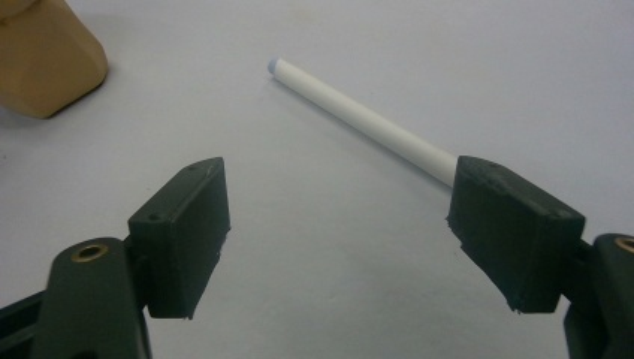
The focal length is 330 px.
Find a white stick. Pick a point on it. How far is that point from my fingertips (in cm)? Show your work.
Where the fingertips would meet: at (342, 198), depth ~ 11.2 cm
White stick: at (359, 118), depth ~ 17.3 cm
Forward = object depth - fingertip depth = 17.3 - 11.2 = 6.1 cm
Right of the fingertips ~ 1.4 cm
Down from the fingertips ~ -3.9 cm
Total distance = sqrt(forward**2 + right**2 + down**2) = sqrt(6.1**2 + 1.4**2 + (-3.9)**2) = 7.4 cm
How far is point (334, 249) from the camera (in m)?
0.142
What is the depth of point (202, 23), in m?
0.258
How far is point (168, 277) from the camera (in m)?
0.067
